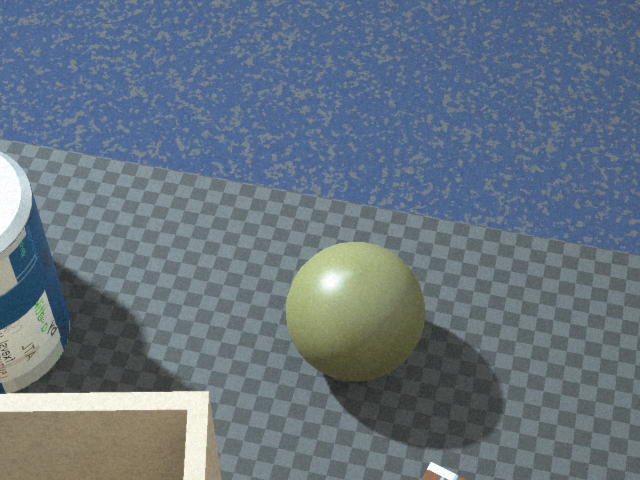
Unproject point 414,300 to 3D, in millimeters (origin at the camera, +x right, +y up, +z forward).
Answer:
(44, -28, 570)

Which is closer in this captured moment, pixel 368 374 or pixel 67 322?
pixel 368 374

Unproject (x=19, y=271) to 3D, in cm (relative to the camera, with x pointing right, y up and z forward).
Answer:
(-13.2, -1.4, 53.8)

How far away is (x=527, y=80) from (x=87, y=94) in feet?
2.11

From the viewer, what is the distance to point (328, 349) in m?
0.56

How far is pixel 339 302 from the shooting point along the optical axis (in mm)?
557

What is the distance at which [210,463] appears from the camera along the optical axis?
41.0cm

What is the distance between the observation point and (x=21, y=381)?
591mm

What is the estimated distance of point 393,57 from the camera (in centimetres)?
183.4

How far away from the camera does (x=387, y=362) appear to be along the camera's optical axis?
1.865 feet

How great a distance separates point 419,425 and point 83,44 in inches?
54.30

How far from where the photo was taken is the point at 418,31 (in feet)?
6.13

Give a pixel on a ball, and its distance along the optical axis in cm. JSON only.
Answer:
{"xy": [355, 311], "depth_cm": 55.5}

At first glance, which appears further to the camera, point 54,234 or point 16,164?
point 54,234

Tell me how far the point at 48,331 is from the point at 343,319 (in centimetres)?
14.3

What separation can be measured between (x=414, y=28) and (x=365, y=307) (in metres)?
1.37

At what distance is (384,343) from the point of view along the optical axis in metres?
0.56

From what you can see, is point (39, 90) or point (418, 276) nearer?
point (418, 276)
